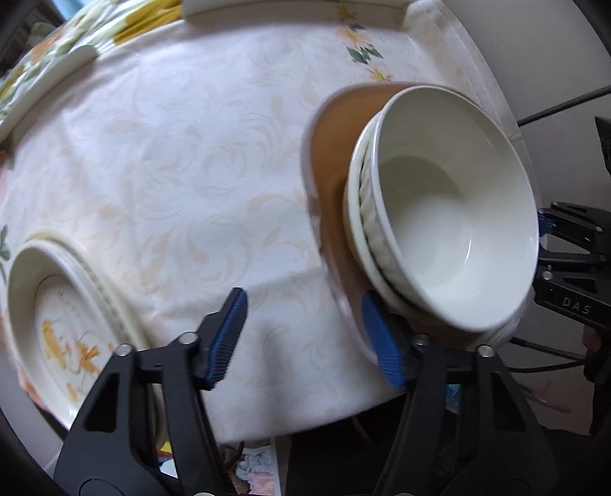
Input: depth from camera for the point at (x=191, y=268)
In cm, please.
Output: The depth is 13.3 centimeters.
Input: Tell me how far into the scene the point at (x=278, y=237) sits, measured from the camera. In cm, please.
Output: 14.3 centimeters from the camera.
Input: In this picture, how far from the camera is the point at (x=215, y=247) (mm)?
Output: That's 137 millimeters.
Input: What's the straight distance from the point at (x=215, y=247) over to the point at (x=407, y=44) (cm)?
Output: Best guess: 27.1 centimeters.
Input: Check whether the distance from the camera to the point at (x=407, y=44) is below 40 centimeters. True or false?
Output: True
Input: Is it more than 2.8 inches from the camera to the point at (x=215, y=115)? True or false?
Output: True
